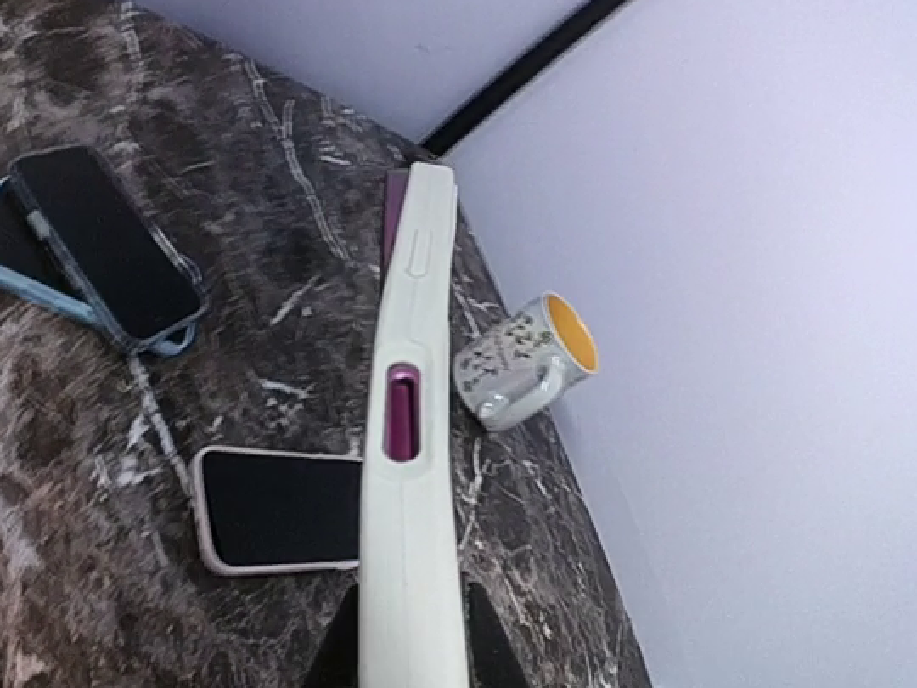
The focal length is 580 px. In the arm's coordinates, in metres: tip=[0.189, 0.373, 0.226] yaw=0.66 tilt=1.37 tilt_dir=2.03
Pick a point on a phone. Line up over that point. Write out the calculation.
Phone: at (275, 513)
Going straight down, the gripper lands at: (74, 678)
Error right in the picture ≈ 0.087 m
Error up in the picture ≈ 0.126 m
Picture right, in the arm's axes = (cos(yaw), sin(yaw)) = (cos(0.66), sin(0.66)) = (0.790, 0.613)
Picture up, in the arm's axes = (-sin(yaw), cos(yaw)) = (-0.613, 0.790)
Move = error right × picture right + error up × picture up = 0.087 × (0.790, 0.613) + 0.126 × (-0.613, 0.790) = (-0.009, 0.153) m
New position = tip + move = (0.189, 0.373) + (-0.009, 0.153) = (0.180, 0.526) m
Distance to move = √((-0.009)² + 0.153²) = 0.153 m
Lined up before moving (within 0.02 m)? 0.153 ≥ 0.02, so no
